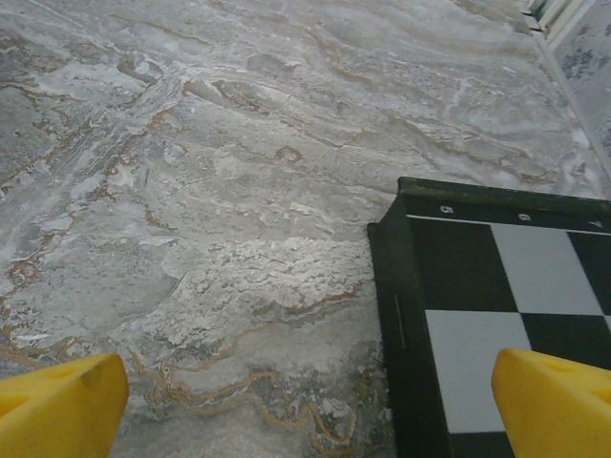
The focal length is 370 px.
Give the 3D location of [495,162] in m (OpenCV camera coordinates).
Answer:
(0.126, -0.044, 0.247)

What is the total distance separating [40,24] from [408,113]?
236 mm

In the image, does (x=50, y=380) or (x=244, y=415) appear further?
(x=244, y=415)

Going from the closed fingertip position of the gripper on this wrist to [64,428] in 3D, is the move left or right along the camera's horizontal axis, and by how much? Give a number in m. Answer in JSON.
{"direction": "left", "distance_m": 0.049}

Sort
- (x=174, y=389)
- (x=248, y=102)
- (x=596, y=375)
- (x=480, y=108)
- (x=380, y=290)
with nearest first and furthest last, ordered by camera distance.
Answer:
(x=596, y=375) < (x=174, y=389) < (x=380, y=290) < (x=248, y=102) < (x=480, y=108)

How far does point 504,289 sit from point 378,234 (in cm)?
6.0

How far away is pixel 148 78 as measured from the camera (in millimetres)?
219

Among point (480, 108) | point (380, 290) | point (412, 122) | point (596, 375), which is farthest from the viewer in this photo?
point (480, 108)

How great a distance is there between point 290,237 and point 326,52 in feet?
0.52

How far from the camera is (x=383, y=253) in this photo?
174mm

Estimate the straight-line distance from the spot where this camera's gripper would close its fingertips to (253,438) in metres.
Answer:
0.07

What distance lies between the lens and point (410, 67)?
0.927 feet

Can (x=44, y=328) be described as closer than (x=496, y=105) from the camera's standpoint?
Yes

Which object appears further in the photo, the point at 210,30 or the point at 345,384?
the point at 210,30

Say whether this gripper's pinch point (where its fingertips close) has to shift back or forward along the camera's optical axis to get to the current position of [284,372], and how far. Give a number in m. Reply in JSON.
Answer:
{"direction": "forward", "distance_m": 0.059}

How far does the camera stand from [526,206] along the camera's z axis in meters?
0.17

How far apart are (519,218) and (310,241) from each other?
0.320 ft

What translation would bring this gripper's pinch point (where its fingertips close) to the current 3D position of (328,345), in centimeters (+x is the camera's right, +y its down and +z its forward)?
(0.8, 1.5, 6.8)

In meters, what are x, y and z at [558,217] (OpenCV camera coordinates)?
(0.119, -0.005, 0.175)

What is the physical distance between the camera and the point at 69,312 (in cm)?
14.7

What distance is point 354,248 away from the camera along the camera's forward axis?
0.19 m

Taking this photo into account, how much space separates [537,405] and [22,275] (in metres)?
0.18

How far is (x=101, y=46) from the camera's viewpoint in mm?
224

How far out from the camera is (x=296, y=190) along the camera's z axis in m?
0.20

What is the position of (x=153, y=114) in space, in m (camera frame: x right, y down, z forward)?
(-0.086, -0.064, 0.206)

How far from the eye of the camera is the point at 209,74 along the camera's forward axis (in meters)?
0.23
